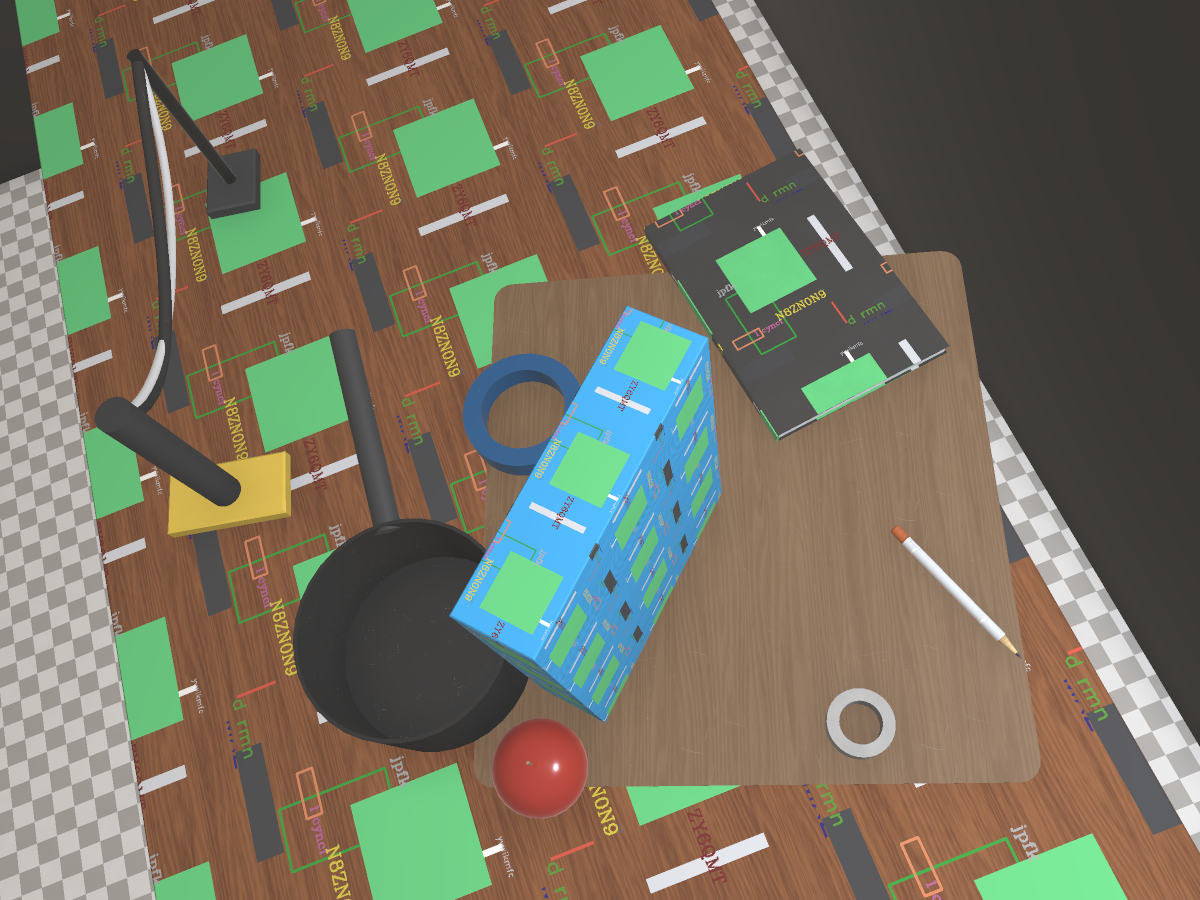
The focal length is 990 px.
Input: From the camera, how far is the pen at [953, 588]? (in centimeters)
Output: 78.2 centimetres
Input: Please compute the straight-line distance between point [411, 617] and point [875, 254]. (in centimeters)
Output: 52.2 centimetres
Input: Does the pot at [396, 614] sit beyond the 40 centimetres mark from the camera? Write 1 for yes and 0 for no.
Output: 1
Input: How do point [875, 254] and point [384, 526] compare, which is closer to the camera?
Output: point [384, 526]
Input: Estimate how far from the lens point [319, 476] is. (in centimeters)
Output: 90.8 centimetres
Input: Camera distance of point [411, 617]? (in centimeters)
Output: 84.1 centimetres
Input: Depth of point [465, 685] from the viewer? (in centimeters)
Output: 81.2 centimetres
